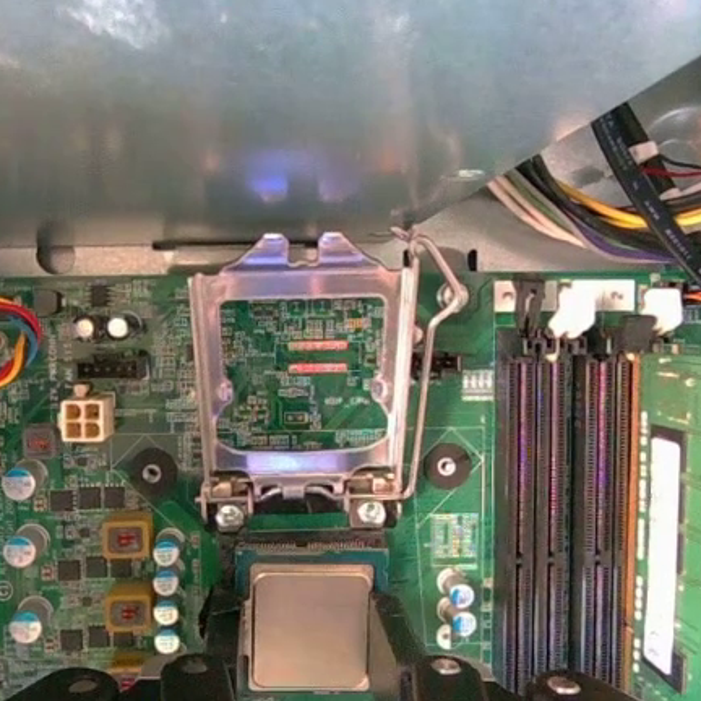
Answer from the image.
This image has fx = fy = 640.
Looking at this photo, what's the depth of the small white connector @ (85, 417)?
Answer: Estimated at 15.0 cm.
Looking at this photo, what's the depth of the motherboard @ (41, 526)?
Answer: Estimated at 16.4 cm.
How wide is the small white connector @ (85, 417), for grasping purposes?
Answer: Just about 1.2 cm.
